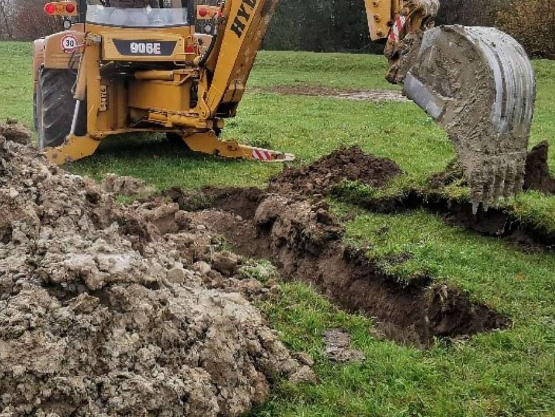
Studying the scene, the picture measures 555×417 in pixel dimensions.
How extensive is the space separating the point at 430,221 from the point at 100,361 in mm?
4303

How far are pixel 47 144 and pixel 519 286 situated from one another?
23.2ft

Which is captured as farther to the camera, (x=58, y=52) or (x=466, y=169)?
(x=58, y=52)

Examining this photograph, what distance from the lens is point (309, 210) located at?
23.8 ft

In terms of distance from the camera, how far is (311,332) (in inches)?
202

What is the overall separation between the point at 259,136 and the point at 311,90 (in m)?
8.83

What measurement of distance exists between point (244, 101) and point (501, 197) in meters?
11.9

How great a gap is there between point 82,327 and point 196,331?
0.70m

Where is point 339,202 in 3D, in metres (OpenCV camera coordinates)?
(0.67, -0.06, 8.02)

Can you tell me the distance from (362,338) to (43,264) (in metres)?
2.15

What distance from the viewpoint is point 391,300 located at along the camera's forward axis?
590cm

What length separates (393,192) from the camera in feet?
25.6

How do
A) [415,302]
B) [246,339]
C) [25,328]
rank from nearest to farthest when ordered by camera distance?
[25,328] → [246,339] → [415,302]

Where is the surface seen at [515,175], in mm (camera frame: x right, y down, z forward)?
(2090, -286, 6447)

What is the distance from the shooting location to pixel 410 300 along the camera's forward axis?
5813 mm

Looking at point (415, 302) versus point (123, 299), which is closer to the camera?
point (123, 299)

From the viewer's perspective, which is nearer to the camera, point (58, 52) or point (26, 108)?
point (58, 52)

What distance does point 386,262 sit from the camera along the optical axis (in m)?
6.17

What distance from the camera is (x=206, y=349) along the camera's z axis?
4114 mm

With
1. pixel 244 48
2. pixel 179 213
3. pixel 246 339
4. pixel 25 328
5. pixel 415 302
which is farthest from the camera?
pixel 244 48

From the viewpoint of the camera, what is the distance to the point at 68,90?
34.2ft

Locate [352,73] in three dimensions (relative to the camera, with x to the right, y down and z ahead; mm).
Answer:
(2620, -4710, 26085)

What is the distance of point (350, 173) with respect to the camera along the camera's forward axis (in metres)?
8.63
